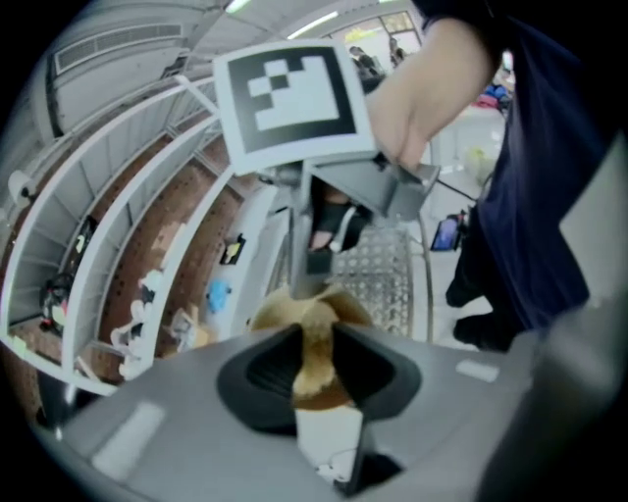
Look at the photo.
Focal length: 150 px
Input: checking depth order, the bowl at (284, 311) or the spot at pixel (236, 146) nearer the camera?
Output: The spot at pixel (236, 146).
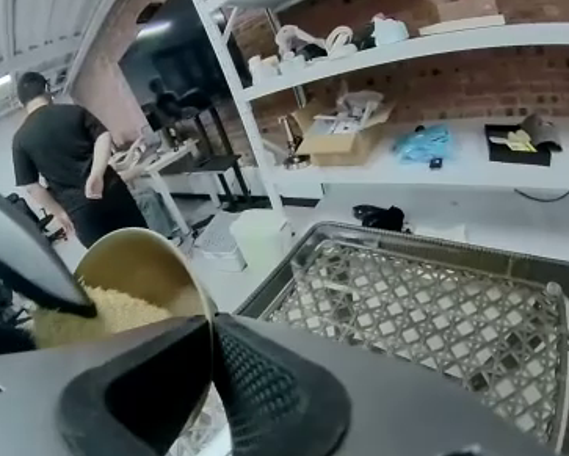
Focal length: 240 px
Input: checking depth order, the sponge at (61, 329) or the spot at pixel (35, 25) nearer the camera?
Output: The sponge at (61, 329).
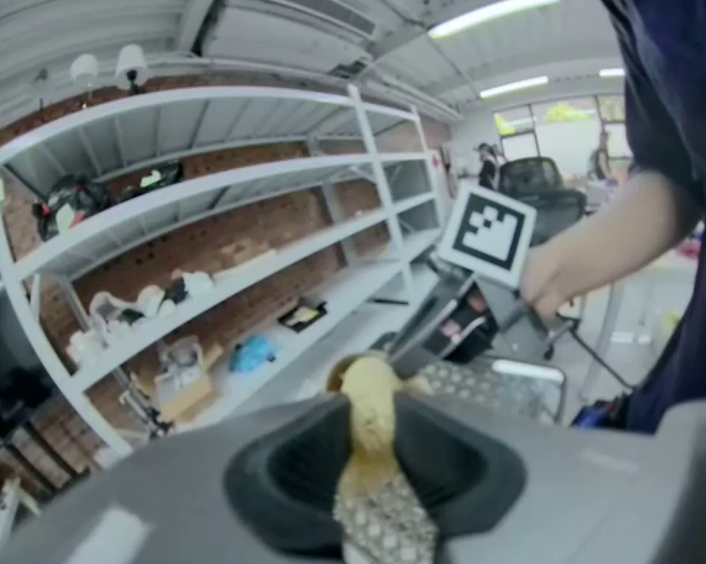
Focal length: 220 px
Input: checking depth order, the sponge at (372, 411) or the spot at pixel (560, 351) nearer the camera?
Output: The sponge at (372, 411).
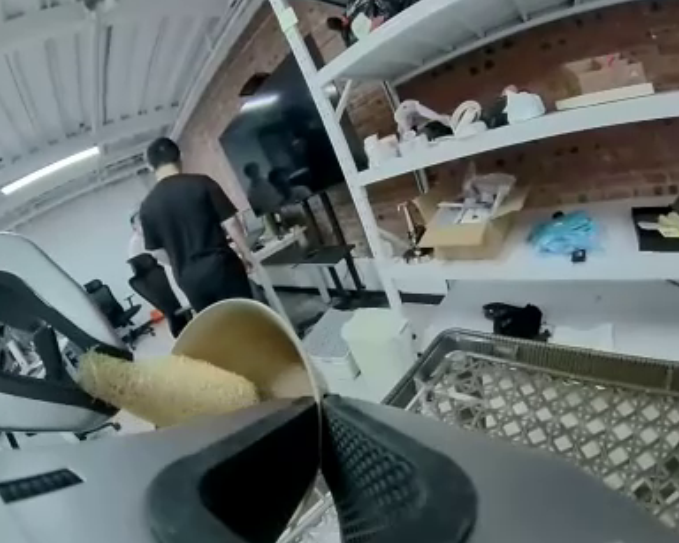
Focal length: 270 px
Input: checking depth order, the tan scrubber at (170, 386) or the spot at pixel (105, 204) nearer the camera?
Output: The tan scrubber at (170, 386).
